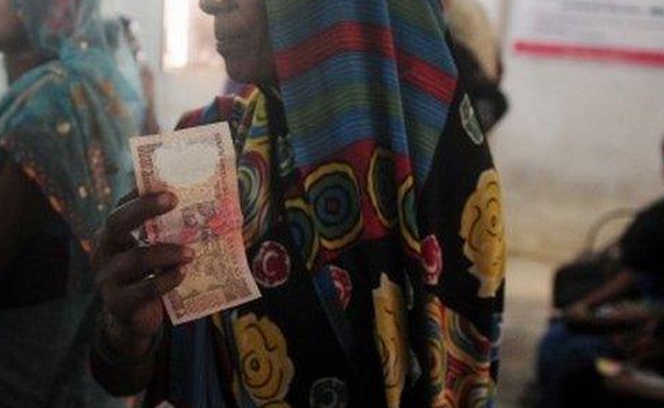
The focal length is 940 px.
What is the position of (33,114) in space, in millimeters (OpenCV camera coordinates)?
(-616, -185, 1891)

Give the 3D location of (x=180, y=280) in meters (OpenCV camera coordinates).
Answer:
(-0.18, 0.09, 1.14)

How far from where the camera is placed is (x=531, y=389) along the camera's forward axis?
14.2 feet

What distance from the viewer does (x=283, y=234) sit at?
128cm

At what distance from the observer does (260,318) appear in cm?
128

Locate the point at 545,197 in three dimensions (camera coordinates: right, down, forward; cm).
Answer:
(136, -4, 637)

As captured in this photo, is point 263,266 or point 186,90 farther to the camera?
point 186,90

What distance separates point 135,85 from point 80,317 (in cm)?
64

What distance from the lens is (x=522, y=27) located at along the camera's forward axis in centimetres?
616

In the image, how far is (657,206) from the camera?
3885 mm

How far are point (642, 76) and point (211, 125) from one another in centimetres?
537

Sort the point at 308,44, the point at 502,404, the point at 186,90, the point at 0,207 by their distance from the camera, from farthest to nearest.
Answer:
the point at 186,90 → the point at 502,404 → the point at 0,207 → the point at 308,44

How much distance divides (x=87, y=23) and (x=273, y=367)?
1.19 metres

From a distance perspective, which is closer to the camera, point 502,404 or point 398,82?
point 398,82

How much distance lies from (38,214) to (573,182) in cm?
489

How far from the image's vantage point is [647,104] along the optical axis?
6093 mm

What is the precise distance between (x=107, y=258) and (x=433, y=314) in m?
0.42

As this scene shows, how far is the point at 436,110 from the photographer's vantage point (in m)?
1.25

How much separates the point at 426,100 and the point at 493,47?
139 inches

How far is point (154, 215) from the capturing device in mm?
1103

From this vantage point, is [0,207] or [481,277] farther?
[0,207]

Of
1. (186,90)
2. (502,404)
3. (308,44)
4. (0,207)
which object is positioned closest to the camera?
(308,44)

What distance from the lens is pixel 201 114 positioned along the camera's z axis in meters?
1.49
